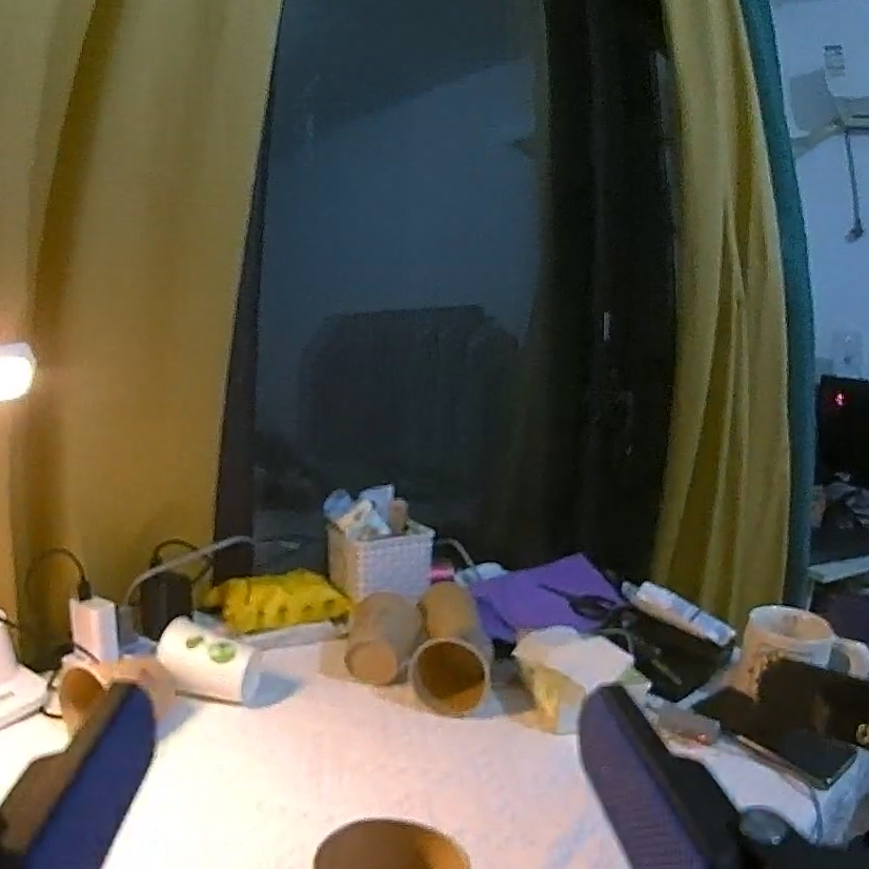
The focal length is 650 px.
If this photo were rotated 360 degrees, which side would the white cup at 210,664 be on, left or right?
left

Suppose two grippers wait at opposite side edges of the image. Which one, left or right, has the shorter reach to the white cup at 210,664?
left

